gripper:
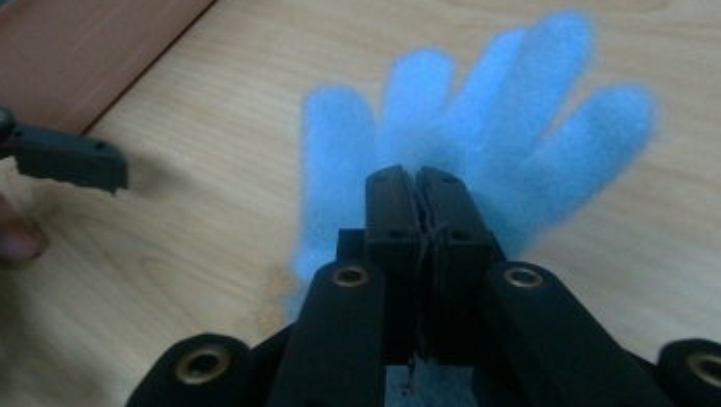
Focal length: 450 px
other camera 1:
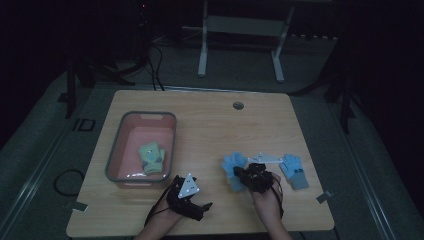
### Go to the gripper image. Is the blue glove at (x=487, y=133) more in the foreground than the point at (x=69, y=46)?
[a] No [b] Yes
b

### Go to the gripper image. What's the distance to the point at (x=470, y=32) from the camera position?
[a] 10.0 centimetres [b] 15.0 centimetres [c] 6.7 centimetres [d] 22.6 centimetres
d

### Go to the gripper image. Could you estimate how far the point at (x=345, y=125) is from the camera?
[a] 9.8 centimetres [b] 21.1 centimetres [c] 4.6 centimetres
b

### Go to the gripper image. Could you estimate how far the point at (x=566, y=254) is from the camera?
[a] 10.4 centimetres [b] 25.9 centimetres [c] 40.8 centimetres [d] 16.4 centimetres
d

